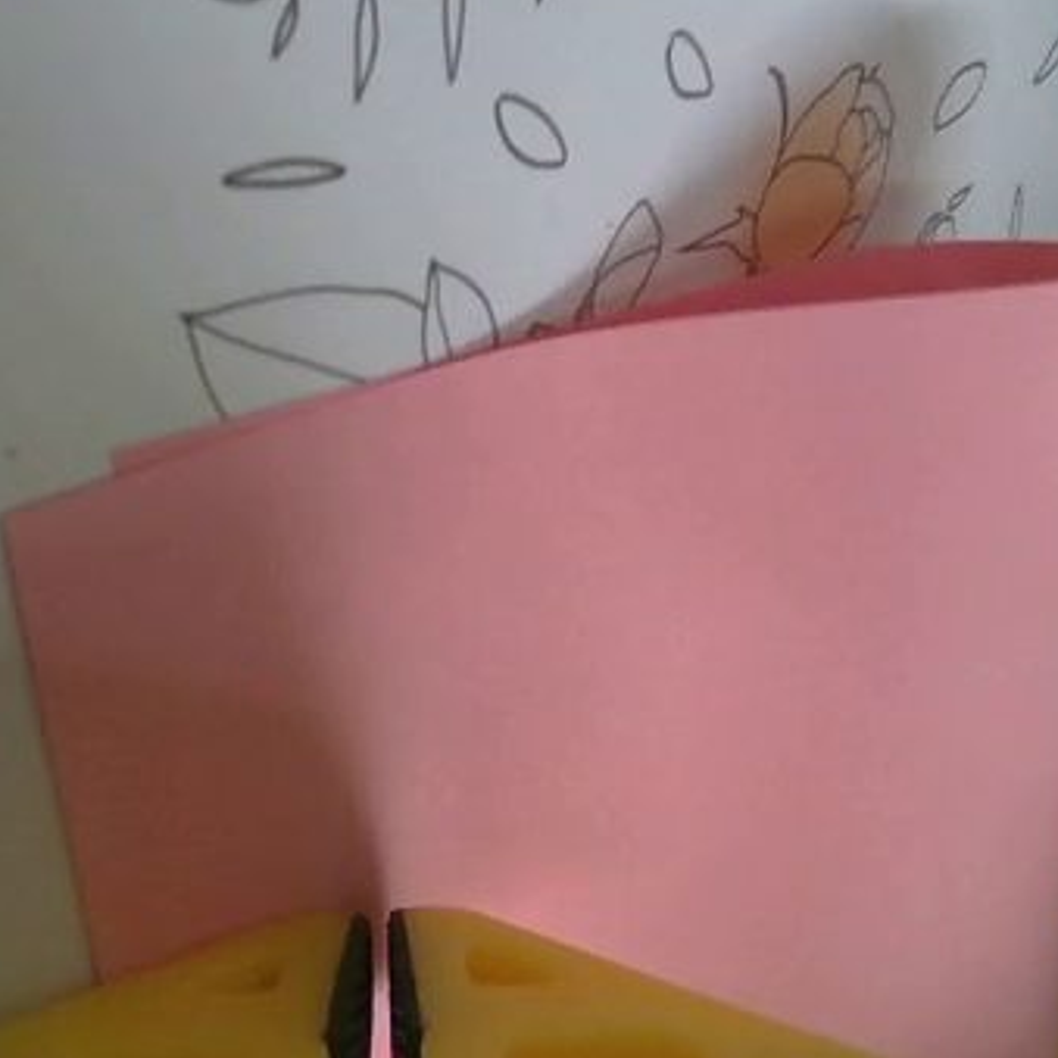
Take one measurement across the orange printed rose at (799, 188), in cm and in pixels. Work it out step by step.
True size ≈ 1.8 cm
Endpoints: (759, 269), (861, 65)
Size in pixels = √((861 − 759)² + (269 − 65)²) = 228 px
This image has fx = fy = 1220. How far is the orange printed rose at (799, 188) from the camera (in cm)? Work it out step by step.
Depth = focal length × true size ÷ size in pixels = 1220 × 1.8 ÷ 228 = 9.6 cm
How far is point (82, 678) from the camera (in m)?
0.069
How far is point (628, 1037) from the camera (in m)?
0.069
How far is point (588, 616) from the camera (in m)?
0.090
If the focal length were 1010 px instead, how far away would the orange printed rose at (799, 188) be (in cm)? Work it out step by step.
Depth = focal length × true size ÷ size in pixels = 1010 × 1.8 ÷ 228 = 8.0 cm
